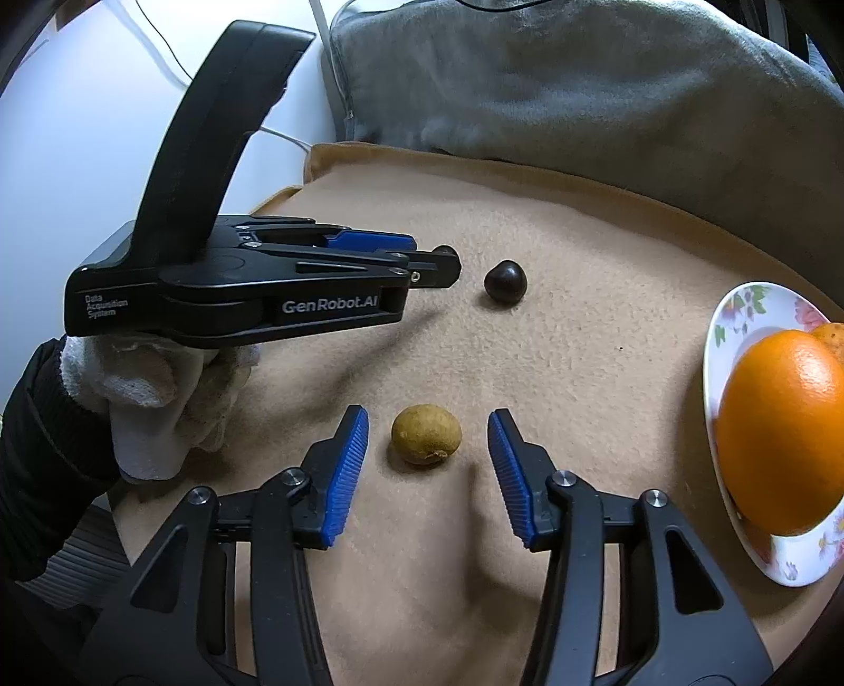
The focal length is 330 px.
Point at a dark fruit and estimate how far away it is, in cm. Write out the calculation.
Position in the image: (505, 284)
Opposite edges: (494, 267), (520, 300)
Apparent size = sqrt((520 - 494)^2 + (300 - 267)^2) = 42 px
True size: about 2.4 cm
Distance from the camera = focal length * true size / apparent size = 330 * 2.4 / 42 = 18.9 cm
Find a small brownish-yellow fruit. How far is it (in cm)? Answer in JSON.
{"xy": [426, 432], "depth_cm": 12.7}
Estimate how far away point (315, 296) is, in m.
0.092
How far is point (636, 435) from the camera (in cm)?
12.4
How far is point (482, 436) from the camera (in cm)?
14.3
